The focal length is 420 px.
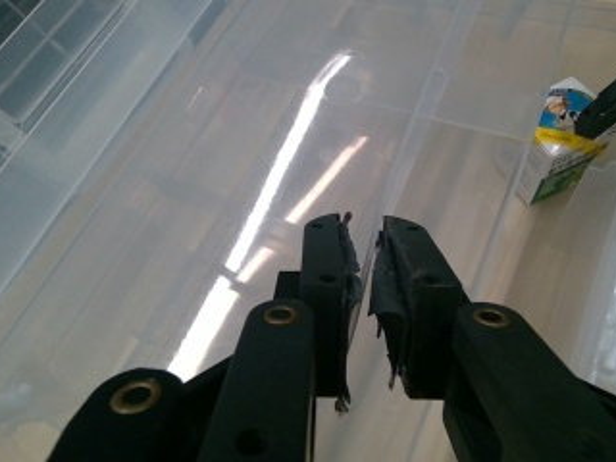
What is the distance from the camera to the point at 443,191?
0.318 metres

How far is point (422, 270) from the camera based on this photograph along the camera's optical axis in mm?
82

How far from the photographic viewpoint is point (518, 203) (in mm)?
297

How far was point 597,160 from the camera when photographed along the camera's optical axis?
0.959 feet

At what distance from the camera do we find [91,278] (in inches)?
12.93

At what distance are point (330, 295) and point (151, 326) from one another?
258 mm

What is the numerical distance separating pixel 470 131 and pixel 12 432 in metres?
0.407

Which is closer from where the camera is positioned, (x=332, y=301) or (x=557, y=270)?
(x=332, y=301)

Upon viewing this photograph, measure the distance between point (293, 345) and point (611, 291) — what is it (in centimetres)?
16.4

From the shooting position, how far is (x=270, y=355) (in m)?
0.063

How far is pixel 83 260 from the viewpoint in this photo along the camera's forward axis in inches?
13.19

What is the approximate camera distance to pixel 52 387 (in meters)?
0.304

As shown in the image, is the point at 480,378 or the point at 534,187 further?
the point at 534,187

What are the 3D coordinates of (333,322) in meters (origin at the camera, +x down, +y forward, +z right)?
(0.017, 0.080, 0.005)

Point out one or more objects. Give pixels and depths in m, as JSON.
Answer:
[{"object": "small carton", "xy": [557, 139], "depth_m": 0.237}]

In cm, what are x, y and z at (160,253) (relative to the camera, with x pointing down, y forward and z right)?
(1.7, 32.3, -11.2)

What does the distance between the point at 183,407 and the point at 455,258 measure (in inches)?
10.33

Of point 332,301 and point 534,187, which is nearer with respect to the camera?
point 332,301
